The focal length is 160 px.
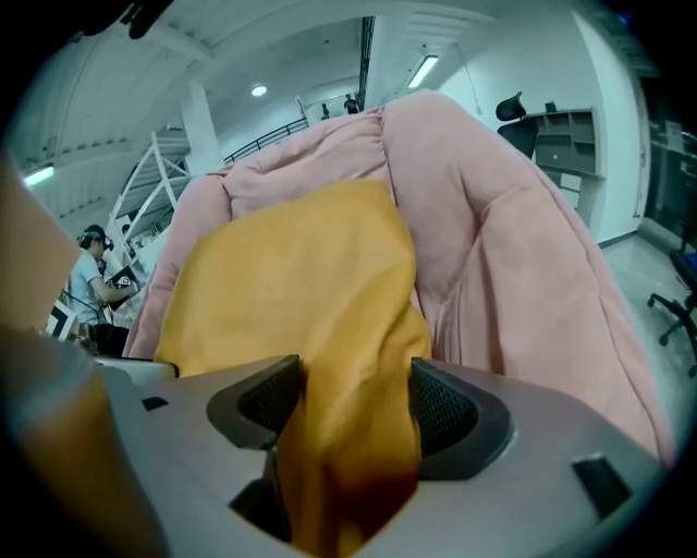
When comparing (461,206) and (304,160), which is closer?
(461,206)

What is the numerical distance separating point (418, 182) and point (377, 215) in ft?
0.286

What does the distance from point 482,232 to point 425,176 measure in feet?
0.347

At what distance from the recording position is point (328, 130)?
0.814 ft

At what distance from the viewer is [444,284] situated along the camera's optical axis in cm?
17.5

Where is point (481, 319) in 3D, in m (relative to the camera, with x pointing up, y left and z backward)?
(-0.034, -0.105, -0.108)

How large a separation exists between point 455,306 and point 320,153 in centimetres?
31.6

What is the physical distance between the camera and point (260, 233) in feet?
0.579

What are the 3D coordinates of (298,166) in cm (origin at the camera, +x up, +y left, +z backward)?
(20.4, 9.3, -26.1)

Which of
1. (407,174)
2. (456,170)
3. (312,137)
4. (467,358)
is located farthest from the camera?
(312,137)

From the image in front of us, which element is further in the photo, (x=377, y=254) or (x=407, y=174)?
(x=407, y=174)

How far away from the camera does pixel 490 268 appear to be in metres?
0.110

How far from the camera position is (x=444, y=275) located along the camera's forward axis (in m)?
0.174

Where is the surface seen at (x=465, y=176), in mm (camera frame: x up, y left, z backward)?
(107, -122, -136)

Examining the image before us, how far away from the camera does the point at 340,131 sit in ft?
0.807

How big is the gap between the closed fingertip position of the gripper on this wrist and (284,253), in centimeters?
10.5

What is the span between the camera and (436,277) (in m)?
0.185

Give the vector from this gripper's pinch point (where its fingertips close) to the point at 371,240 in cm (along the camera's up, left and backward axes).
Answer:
(8.6, -2.7, -3.8)

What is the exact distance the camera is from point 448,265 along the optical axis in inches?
6.66

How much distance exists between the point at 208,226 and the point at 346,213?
33.4cm

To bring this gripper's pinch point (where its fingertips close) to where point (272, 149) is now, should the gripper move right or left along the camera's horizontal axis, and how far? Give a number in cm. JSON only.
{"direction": "left", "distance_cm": 15.2}

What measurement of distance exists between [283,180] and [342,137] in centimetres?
13.4

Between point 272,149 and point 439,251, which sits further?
point 272,149

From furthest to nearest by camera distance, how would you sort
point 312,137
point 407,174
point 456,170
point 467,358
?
point 312,137 > point 407,174 > point 456,170 > point 467,358

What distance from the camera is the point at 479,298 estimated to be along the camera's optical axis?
0.376ft

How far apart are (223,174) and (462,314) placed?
21.94 inches
